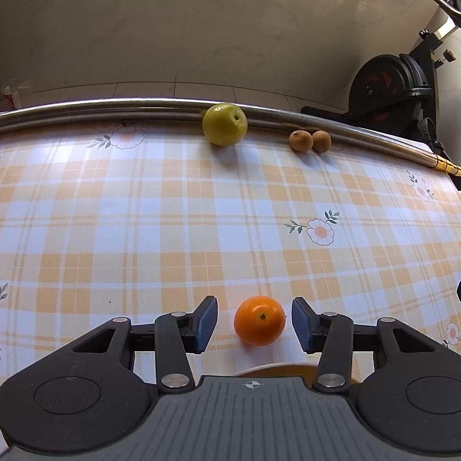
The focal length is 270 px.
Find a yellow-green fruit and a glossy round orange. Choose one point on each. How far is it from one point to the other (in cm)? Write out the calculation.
Yellow-green fruit: pixel (225, 125), depth ≈ 24.8 cm
Glossy round orange: pixel (261, 317), depth ≈ 16.2 cm
Gap across the image ≈ 16.7 cm
Depth gap = 24.8 - 16.2 = 8.6 cm
Straight-line distance = √(gap across the image² + depth gap²) = √(16.7² + 8.6²) = 18.8 cm
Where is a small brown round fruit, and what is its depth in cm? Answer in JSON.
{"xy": [300, 139], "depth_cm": 29.2}
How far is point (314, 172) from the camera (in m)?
0.30
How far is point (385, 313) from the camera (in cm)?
23.2
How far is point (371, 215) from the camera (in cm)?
29.2
